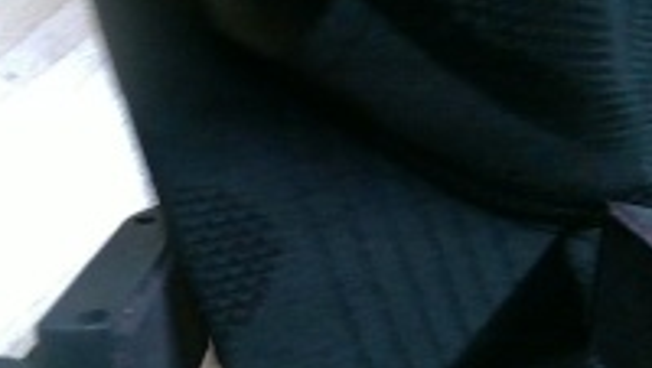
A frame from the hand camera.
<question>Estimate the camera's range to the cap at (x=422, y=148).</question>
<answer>4.2 inches</answer>
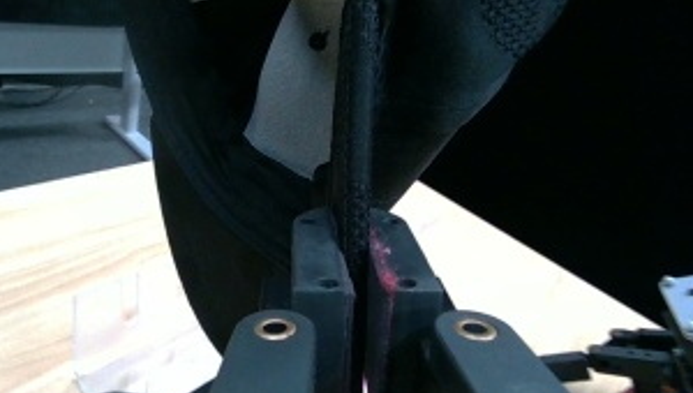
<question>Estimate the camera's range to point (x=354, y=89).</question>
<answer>3.5 inches</answer>
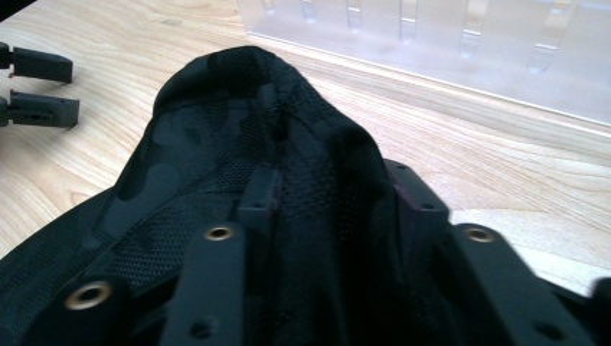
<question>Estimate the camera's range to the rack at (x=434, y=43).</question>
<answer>7.8 inches</answer>
